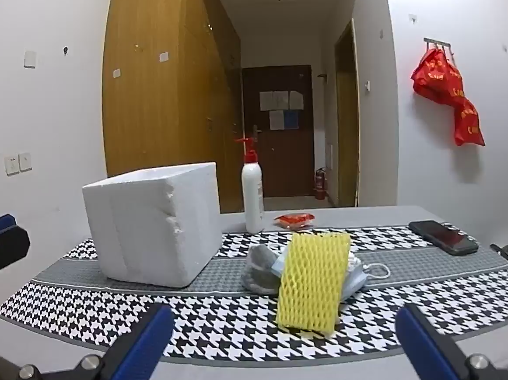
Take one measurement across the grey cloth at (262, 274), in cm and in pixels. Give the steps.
Physical span ≈ 6.2 cm
Opposite edges: (257, 293), (269, 249)
Span in pixels = √((269 - 257)² + (293 - 249)²) = 46 px
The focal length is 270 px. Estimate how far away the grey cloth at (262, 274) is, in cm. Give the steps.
Depth = focal length · physical span / span in pixels = 270 · 6.2 / 46 = 36.4 cm
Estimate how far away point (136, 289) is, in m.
0.359
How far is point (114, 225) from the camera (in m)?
0.340
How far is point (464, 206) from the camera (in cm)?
147.4
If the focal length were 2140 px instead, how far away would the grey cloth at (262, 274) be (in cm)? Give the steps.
Depth = focal length · physical span / span in pixels = 2140 · 6.2 / 46 = 288.4 cm
